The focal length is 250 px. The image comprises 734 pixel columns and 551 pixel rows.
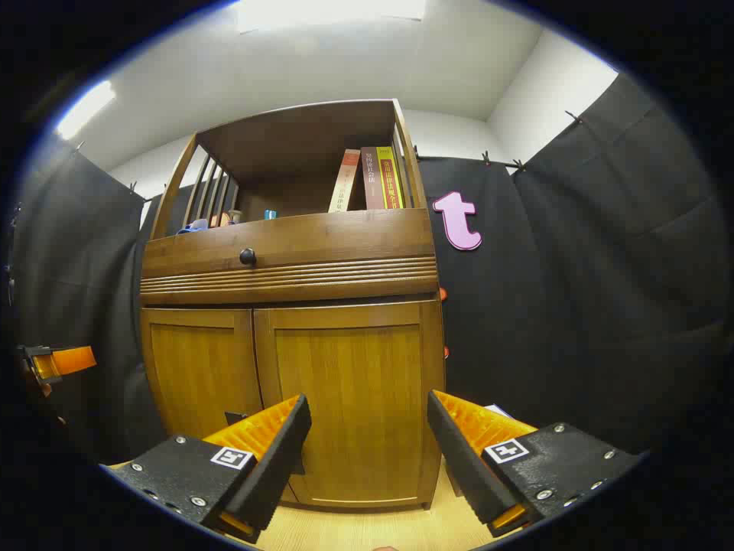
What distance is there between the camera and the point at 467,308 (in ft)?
2.99

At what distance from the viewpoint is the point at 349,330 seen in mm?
336

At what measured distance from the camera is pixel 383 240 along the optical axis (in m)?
0.37

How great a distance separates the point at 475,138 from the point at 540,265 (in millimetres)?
1677

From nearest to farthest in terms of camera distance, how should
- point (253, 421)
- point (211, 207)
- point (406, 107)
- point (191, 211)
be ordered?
point (253, 421), point (191, 211), point (211, 207), point (406, 107)

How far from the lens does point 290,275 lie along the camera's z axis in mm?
354

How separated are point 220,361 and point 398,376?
28.3cm

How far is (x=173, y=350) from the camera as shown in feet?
1.03

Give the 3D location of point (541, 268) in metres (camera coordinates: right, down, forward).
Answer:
(0.810, -0.040, 0.923)

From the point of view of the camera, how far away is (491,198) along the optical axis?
1.03 m

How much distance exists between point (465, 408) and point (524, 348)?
3.297 ft

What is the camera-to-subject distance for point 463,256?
0.96 metres

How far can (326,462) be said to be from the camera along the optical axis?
0.957ft

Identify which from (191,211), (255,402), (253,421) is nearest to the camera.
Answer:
(253,421)

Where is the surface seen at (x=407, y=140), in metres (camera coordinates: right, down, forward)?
(0.097, -0.354, 0.480)

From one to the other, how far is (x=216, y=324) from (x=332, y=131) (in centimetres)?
67.5

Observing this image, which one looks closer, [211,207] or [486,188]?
[211,207]

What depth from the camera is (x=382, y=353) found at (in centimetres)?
32.9

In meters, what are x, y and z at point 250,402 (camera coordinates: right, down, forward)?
(-0.187, 0.232, 0.313)

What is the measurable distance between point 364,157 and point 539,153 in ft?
3.35

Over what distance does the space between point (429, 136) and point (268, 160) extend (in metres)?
1.69

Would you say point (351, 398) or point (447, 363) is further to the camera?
point (447, 363)
